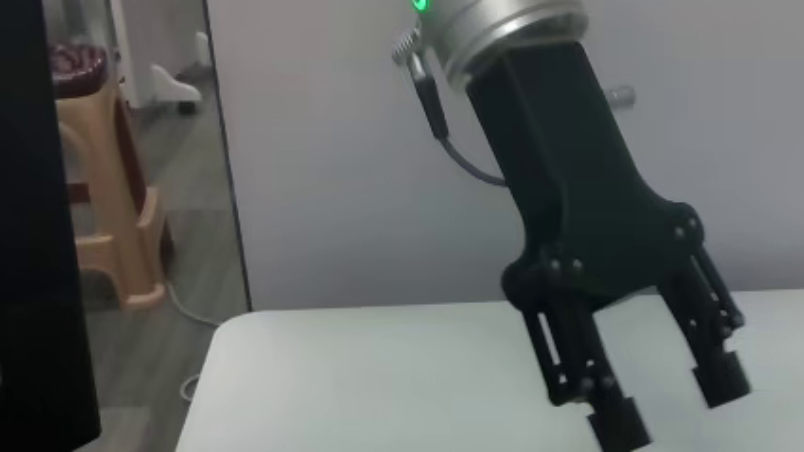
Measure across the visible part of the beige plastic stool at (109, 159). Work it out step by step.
Real span ~ 54.5 cm
Edge pixels: (93, 48), (132, 308)
Apparent span = sqrt((132 - 93)**2 + (308 - 48)**2) = 263 px
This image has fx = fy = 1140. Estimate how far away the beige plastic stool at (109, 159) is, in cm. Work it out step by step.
Depth = focal length * real span / apparent span = 1140 * 54.5 / 263 = 236.2 cm
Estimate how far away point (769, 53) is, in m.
0.68
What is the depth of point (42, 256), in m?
0.69
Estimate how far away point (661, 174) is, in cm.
72.0
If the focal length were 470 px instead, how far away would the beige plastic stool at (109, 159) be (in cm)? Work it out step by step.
Depth = focal length * real span / apparent span = 470 * 54.5 / 263 = 97.4 cm
